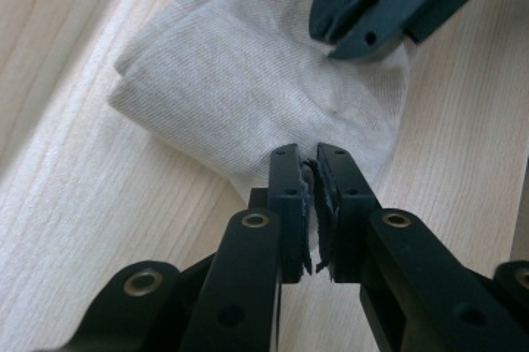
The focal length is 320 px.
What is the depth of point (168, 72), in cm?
8.1
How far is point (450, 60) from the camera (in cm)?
15.4
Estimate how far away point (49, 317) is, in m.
0.104
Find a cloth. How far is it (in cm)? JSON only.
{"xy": [234, 87], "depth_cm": 8.8}
